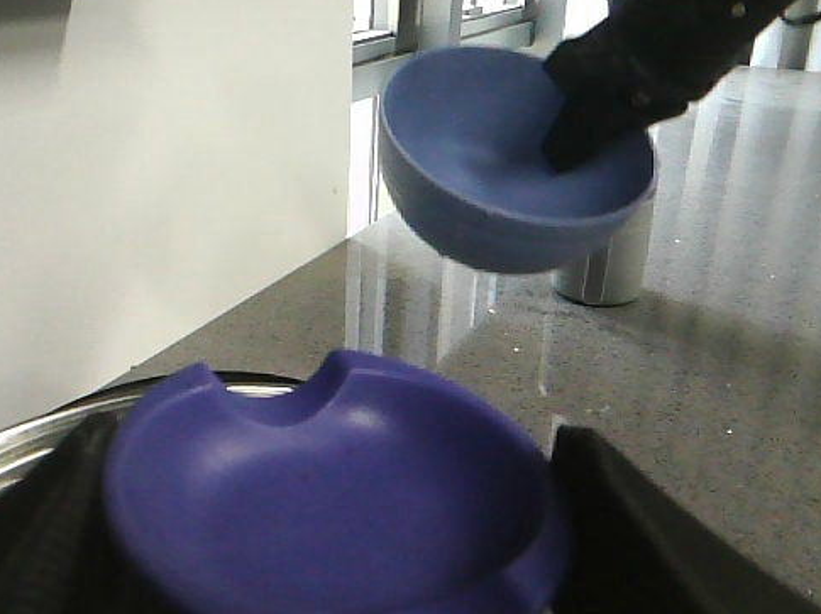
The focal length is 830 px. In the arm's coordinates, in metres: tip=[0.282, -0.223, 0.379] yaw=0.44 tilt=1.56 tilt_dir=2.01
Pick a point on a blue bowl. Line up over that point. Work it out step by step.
Blue bowl: pixel (478, 175)
Where the gripper would land: (340, 478)
Offset right in the picture ≈ 0.079 m
Offset up in the picture ≈ 0.349 m
Picture right, in the arm's axes = (cos(yaw), sin(yaw)) = (cos(0.44), sin(0.44)) = (0.905, 0.426)
Picture up, in the arm's axes = (-sin(yaw), cos(yaw)) = (-0.426, 0.905)
Move = offset right × picture right + offset up × picture up = 0.079 × (0.905, 0.426) + 0.349 × (-0.426, 0.905) = (-0.077, 0.349) m
Target = tip + move = (0.282, -0.223) + (-0.077, 0.349) = (0.205, 0.126) m
Length of the move = √((-0.077)² + 0.349²) = 0.357 m
Lined up before the move (within 0.02 m)? 0.357 ≥ 0.02, so no
